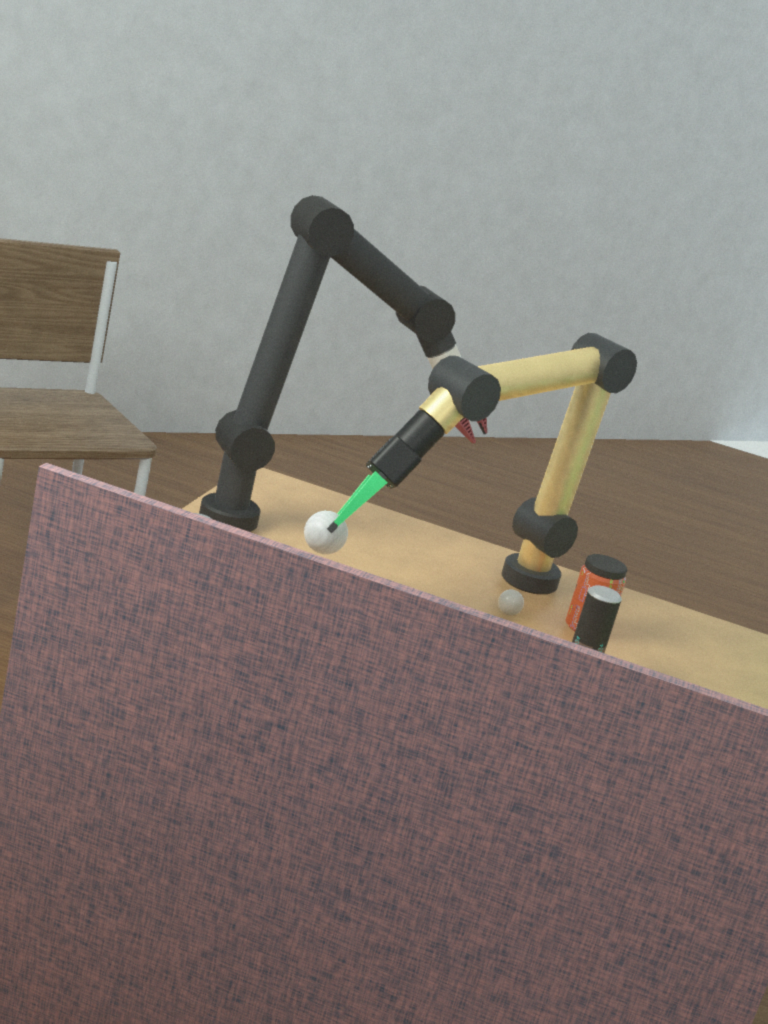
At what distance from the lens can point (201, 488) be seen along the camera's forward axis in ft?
15.189

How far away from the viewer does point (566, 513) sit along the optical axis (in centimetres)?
243.6

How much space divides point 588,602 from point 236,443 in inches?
24.73

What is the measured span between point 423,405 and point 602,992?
34.56 inches

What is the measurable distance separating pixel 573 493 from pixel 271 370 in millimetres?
553

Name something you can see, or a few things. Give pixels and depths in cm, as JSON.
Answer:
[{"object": "ball", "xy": [322, 535], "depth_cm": 213.4}]

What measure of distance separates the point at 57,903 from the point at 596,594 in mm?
921

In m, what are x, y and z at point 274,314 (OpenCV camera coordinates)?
(-0.177, -0.319, 2.304)

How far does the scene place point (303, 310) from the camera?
2.296 m

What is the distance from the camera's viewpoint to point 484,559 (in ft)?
8.374

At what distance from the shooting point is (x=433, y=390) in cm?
219.4

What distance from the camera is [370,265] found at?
2.334 meters

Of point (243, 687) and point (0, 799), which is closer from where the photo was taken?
point (243, 687)

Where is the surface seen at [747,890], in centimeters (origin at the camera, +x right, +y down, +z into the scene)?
(45.1, 47.0, 177.0)

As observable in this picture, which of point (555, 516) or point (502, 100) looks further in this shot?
point (502, 100)

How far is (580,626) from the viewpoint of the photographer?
218.3 cm

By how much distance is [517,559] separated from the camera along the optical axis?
2492 millimetres

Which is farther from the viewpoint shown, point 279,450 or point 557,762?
point 279,450
